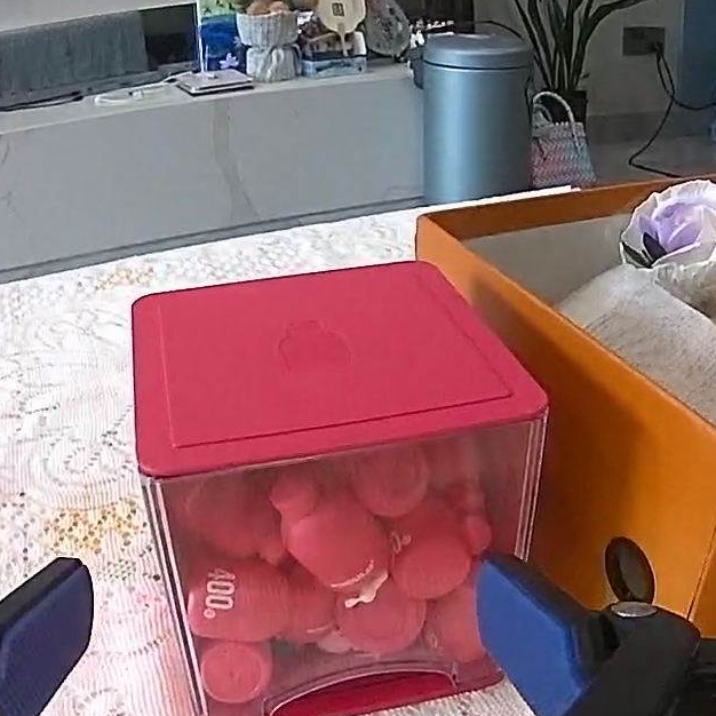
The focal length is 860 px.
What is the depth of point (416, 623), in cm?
26.2
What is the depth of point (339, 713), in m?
0.27
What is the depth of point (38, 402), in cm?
47.6
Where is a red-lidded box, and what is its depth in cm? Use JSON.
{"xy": [336, 452], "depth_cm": 22.3}
